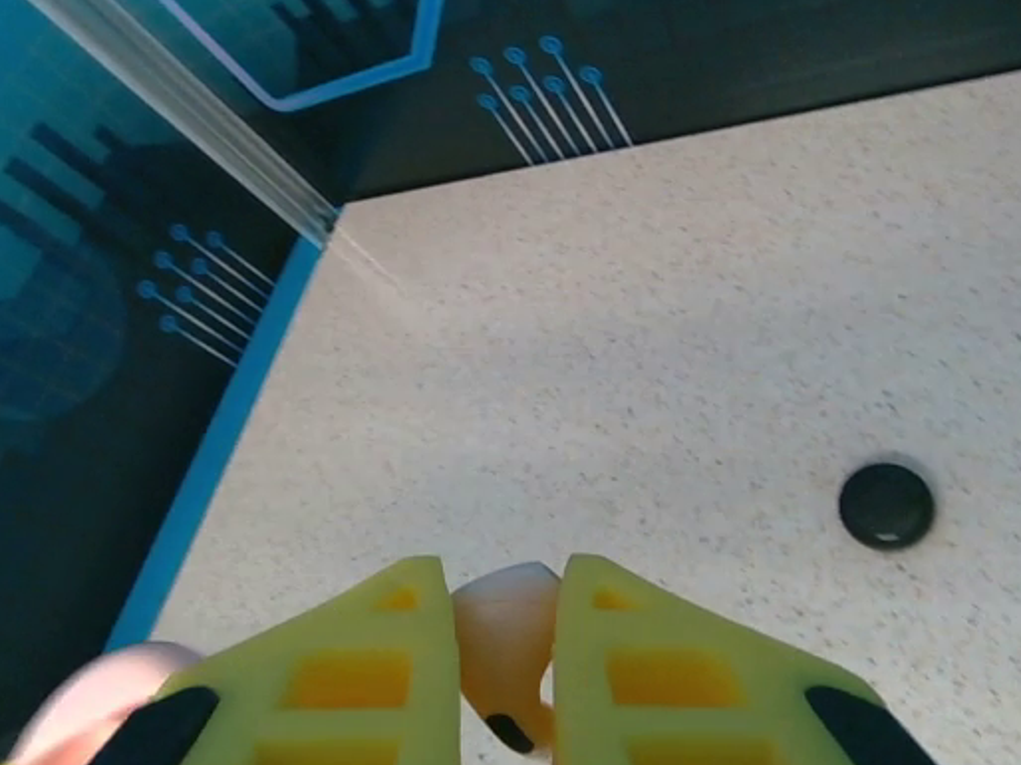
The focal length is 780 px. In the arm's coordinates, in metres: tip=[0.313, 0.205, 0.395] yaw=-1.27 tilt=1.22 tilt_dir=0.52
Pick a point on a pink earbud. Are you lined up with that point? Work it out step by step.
Pink earbud: pixel (505, 620)
Where the gripper would land, going straight down: (507, 602)
Gap right in the image ≈ 0.001 m
Gap up in the image ≈ -0.003 m
Image right, in the arm's axes = (cos(yaw), sin(yaw)) = (cos(-1.27), sin(-1.27)) = (0.296, -0.955)
Image up, in the arm's axes = (-sin(yaw), cos(yaw)) = (0.955, 0.296)
Move = gap right × image right + gap up × image up = 0.001 × (0.296, -0.955) + (-0.003) × (0.955, 0.296) = (-0.003, -0.002) m
Target = tip + move = (0.313, 0.205) + (-0.003, -0.002) = (0.310, 0.203) m
Length of the move = √((-0.003)² + (-0.002)²) = 0.004 m
Lined up (within 0.02 m)? 0.004 < 0.02, so yes
